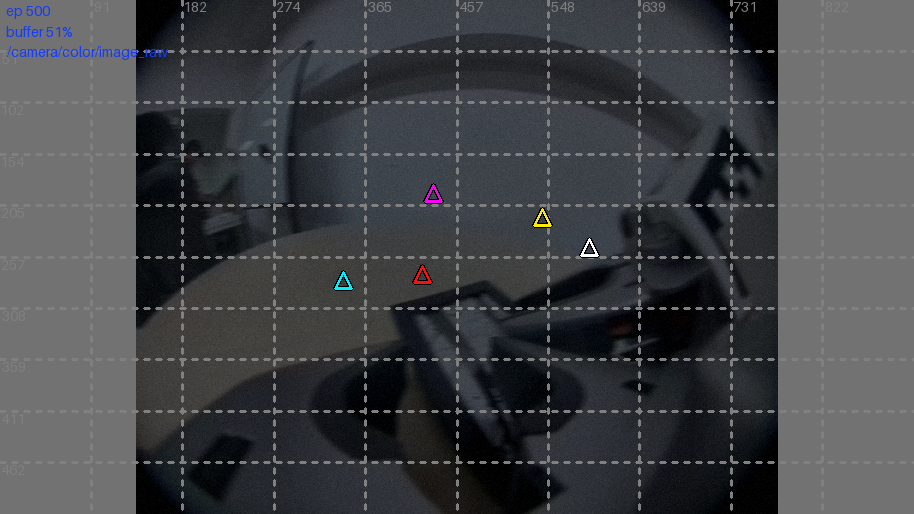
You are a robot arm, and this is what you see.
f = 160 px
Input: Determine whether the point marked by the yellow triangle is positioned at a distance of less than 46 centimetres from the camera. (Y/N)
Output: N
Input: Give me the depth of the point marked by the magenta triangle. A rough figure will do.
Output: approx. 70 centimetres
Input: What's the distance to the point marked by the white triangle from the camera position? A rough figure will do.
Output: approx. 61 centimetres
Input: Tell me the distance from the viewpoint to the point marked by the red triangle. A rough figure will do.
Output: approx. 28 centimetres
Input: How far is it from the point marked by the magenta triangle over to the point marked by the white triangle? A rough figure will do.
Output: approx. 73 centimetres
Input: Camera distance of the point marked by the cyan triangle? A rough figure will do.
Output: approx. 23 centimetres
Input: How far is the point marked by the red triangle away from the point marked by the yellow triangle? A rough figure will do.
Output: approx. 57 centimetres
